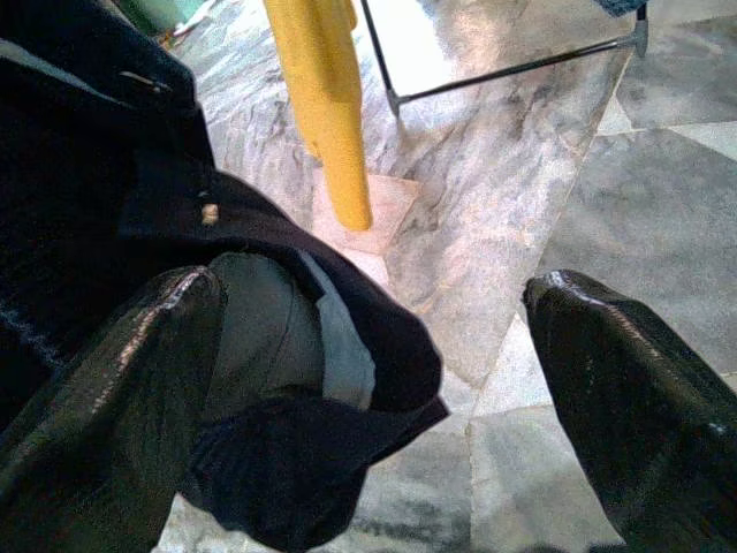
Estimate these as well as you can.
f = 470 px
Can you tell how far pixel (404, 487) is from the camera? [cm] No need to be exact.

71 cm.

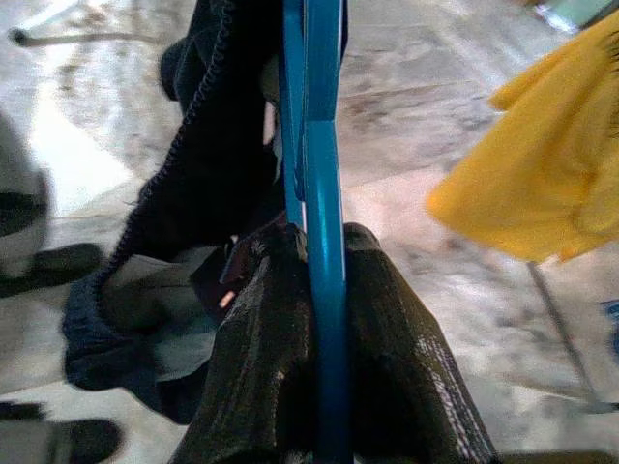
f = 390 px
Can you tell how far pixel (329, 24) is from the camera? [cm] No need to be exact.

7 cm.

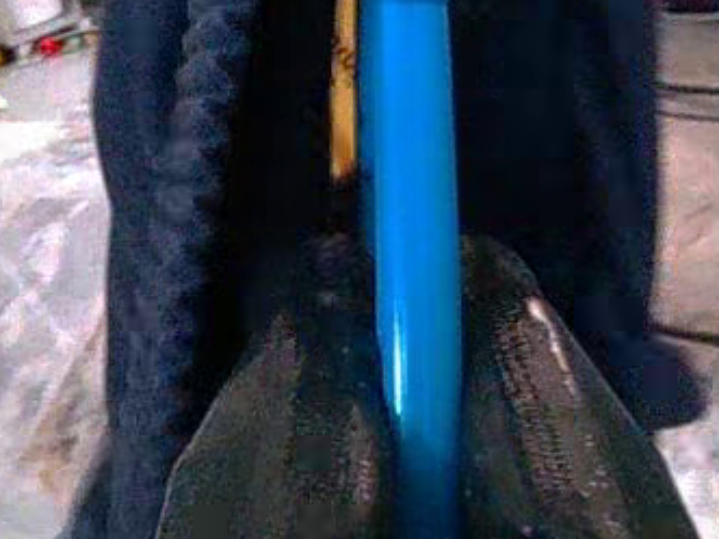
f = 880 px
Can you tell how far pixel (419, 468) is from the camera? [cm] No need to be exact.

7 cm.

